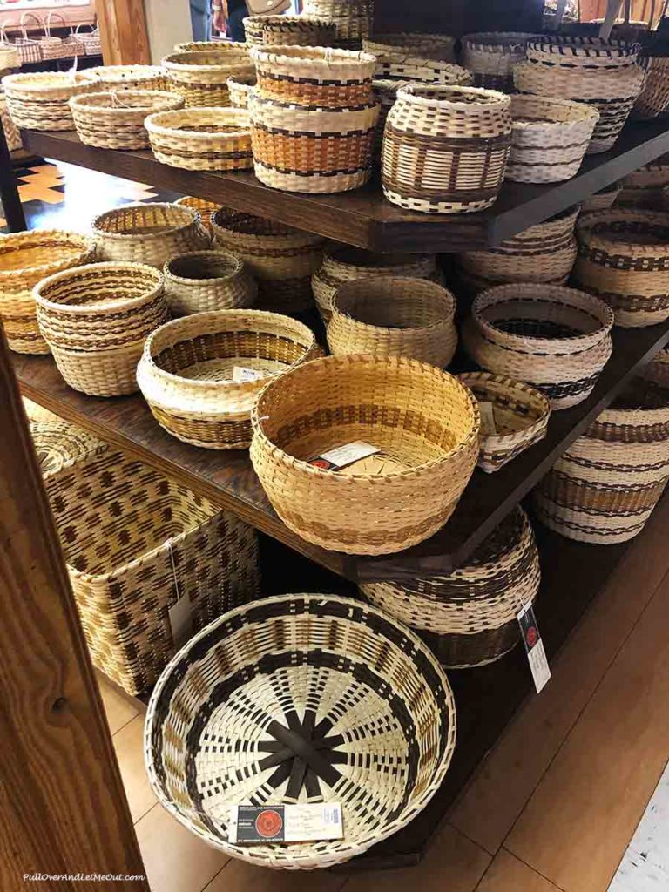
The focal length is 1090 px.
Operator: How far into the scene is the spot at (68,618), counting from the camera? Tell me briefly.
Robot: The spot at (68,618) lies at roughly 84.2 cm from the camera.
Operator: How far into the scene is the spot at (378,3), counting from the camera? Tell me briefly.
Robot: The spot at (378,3) lies at roughly 140.8 cm from the camera.
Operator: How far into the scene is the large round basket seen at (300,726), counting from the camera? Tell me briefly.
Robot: The large round basket seen at (300,726) lies at roughly 124.5 cm from the camera.
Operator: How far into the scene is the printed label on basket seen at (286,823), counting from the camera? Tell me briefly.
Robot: The printed label on basket seen at (286,823) lies at roughly 114.0 cm from the camera.
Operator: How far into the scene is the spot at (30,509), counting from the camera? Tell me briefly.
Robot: The spot at (30,509) lies at roughly 80.1 cm from the camera.
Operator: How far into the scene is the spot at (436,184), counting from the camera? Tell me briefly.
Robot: The spot at (436,184) lies at roughly 99.7 cm from the camera.
